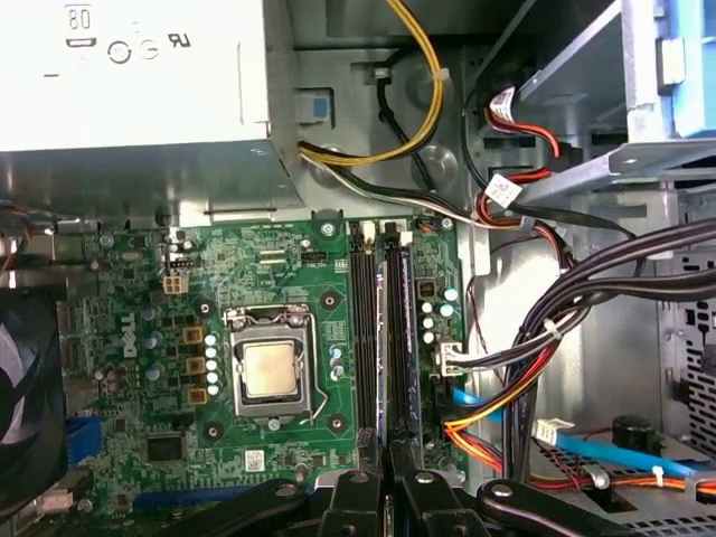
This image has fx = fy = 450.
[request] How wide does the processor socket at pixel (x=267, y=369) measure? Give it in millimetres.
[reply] 48 millimetres
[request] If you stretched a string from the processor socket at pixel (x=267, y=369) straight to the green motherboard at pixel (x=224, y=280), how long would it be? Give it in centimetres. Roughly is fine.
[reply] 6 centimetres
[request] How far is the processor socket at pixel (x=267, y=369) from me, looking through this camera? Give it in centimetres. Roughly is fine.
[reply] 26 centimetres
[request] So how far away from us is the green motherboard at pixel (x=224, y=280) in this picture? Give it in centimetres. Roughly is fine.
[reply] 27 centimetres
